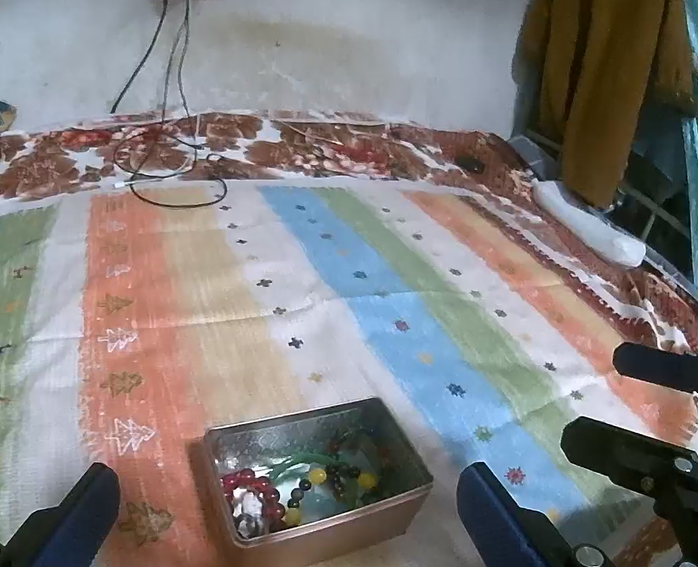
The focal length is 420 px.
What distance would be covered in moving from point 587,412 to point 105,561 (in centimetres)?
54.3

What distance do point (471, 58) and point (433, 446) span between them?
132.3 centimetres

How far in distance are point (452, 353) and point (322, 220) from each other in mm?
349

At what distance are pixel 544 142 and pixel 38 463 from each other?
62.25 inches

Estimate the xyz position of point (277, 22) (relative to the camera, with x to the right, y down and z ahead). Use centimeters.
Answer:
(-16.0, -72.0, 97.0)

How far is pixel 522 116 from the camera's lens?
139.6 cm

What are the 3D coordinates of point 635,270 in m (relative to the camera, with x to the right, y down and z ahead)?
(0.748, -0.066, 0.907)

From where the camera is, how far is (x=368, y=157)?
1070mm

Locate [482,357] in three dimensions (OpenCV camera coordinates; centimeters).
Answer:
(17.1, 8.8, 50.5)

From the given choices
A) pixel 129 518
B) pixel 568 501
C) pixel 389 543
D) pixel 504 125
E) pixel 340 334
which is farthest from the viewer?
pixel 504 125

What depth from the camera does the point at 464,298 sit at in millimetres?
619

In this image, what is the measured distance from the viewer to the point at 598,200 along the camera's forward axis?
1073 mm

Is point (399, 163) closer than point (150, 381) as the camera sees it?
No

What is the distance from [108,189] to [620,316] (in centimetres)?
103.1

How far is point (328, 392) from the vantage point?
1.309 feet

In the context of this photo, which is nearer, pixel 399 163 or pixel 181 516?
pixel 181 516

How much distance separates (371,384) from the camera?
16.46 inches

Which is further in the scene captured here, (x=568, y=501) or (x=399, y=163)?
(x=399, y=163)

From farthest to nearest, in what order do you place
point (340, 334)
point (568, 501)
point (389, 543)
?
1. point (340, 334)
2. point (568, 501)
3. point (389, 543)

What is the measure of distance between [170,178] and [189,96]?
369 millimetres

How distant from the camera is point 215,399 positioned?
1.173 feet

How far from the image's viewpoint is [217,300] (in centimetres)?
48.3

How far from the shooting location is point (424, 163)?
114.1 centimetres
